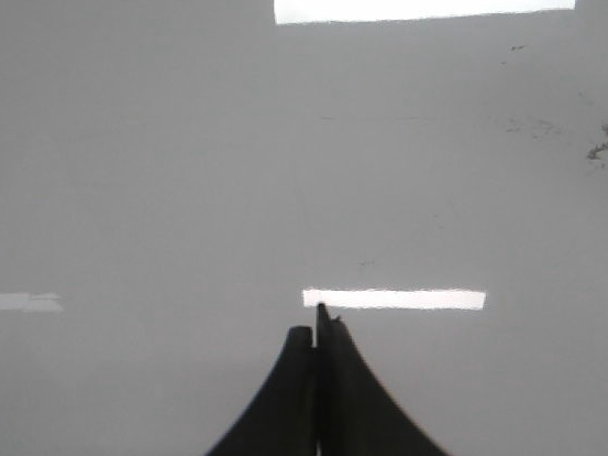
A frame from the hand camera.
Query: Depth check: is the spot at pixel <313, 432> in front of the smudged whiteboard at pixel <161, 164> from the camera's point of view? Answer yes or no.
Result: Yes
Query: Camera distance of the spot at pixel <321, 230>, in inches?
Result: 13.4 inches
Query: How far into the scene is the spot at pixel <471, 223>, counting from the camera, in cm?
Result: 33.0 centimetres
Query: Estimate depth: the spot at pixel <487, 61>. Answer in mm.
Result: 340 millimetres
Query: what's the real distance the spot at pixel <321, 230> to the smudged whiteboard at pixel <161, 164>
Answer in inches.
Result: 4.5 inches
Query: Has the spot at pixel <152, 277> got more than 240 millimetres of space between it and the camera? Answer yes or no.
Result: Yes
